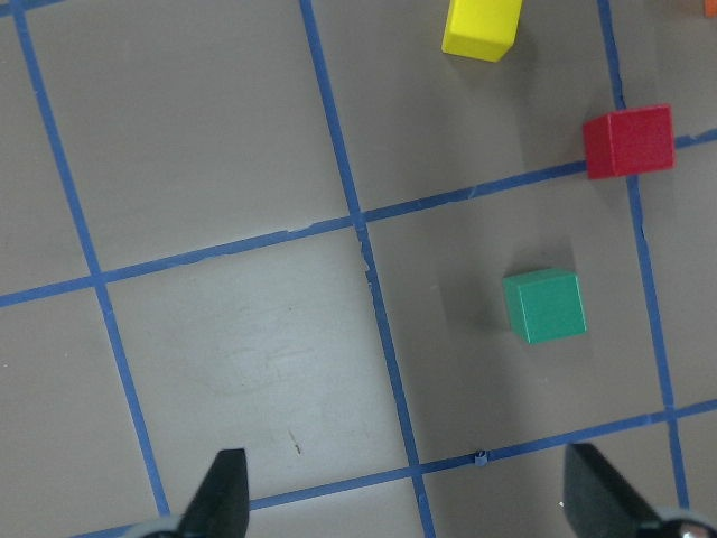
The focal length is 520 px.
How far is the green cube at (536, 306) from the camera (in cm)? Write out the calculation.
True span ≈ 5.9 cm
Opposite edges: (509, 312), (580, 298)
Span in pixels = √((580 − 509)² + (312 − 298)²) = 72 px
Distance = focal length × true span / span in pixels = 520 × 5.9 / 72 = 42.6 cm
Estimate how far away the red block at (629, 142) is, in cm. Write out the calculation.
True span ≈ 4.9 cm
Opposite edges: (624, 110), (634, 173)
Span in pixels = √((634 − 624)² + (173 − 110)²) = 64 px
Distance = focal length × true span / span in pixels = 520 × 4.9 / 64 = 39.8 cm
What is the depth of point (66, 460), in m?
0.483
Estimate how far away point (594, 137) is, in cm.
42.7
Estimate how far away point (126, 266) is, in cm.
46.2
